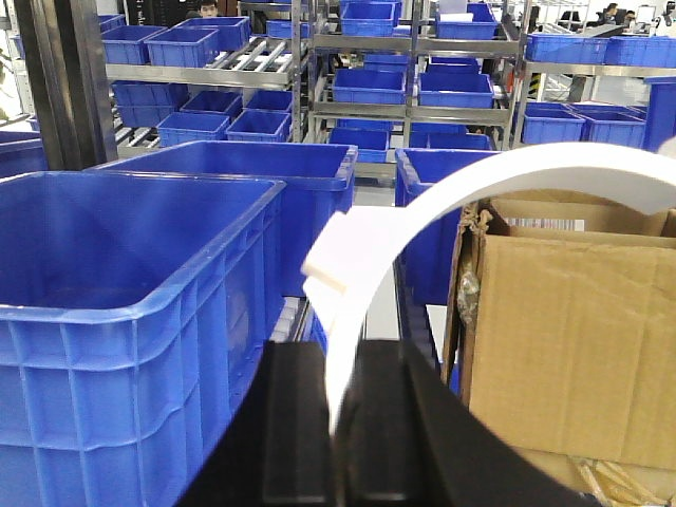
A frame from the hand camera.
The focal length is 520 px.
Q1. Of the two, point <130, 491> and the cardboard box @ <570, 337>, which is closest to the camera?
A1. Point <130, 491>.

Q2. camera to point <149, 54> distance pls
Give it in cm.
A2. 218.9 centimetres.

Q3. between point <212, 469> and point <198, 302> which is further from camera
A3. Point <198, 302>.

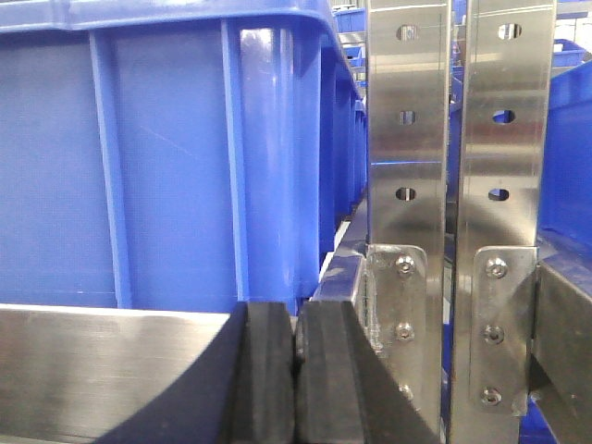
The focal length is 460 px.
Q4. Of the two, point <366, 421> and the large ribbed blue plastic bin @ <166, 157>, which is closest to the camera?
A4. Point <366, 421>.

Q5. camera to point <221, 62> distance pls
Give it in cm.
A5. 21.0 centimetres.

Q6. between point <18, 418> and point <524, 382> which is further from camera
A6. Point <524, 382>.

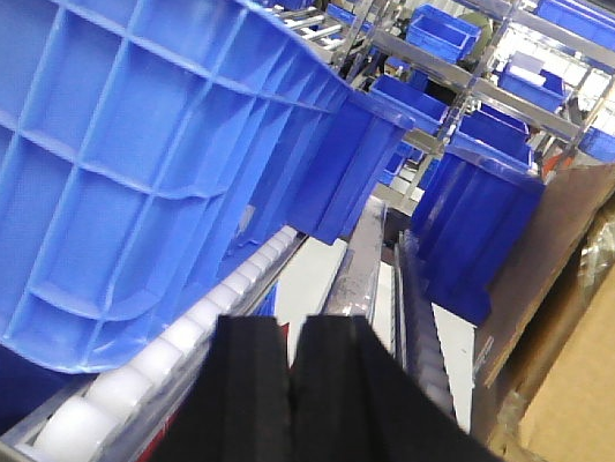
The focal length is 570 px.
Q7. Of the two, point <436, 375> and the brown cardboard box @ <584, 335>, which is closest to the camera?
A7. The brown cardboard box @ <584, 335>.

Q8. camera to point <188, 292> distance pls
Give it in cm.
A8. 31.6 centimetres.

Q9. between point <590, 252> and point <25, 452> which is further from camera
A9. Point <590, 252>.

